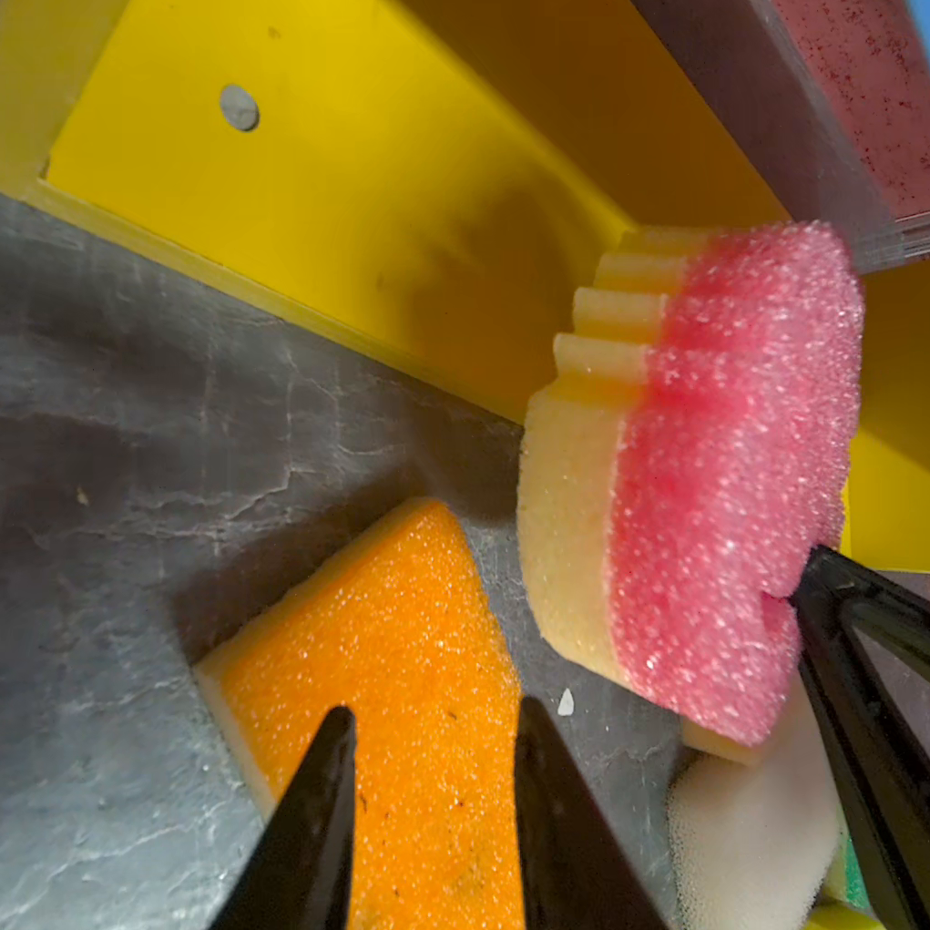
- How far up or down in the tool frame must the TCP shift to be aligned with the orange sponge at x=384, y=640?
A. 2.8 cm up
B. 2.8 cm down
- B. 2.8 cm down
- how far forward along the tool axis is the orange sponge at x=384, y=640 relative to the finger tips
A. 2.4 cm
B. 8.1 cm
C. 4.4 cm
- C. 4.4 cm
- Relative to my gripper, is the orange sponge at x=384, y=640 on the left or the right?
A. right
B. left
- B. left
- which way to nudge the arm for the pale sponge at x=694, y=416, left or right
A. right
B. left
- A. right
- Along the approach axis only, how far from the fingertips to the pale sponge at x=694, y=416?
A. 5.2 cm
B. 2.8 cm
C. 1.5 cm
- B. 2.8 cm
